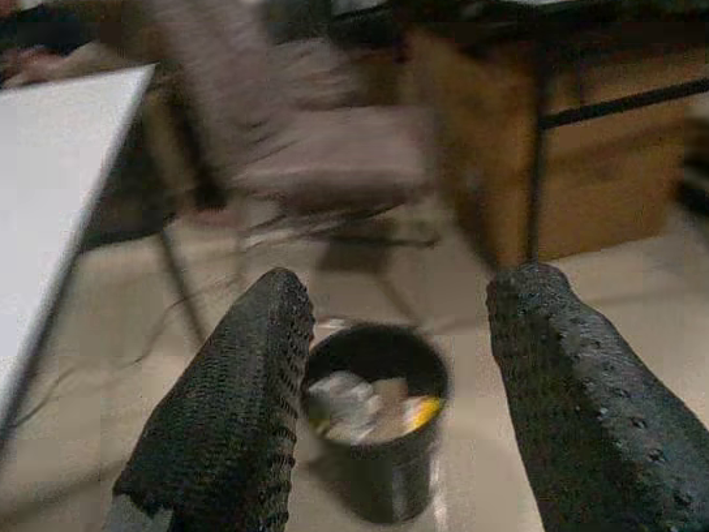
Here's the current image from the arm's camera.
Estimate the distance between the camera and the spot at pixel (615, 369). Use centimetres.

6.6 cm

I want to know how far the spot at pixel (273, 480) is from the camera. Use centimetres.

7.0 cm

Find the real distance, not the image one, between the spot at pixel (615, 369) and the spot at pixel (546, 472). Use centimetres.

2.0 cm

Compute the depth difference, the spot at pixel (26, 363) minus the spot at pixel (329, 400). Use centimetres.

-56.8 cm

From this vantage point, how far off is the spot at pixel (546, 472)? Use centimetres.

7.6 cm

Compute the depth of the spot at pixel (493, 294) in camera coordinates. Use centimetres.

10.4 cm

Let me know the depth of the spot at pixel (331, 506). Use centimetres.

93.9 cm

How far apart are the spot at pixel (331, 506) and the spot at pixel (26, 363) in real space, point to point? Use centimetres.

75.3 cm

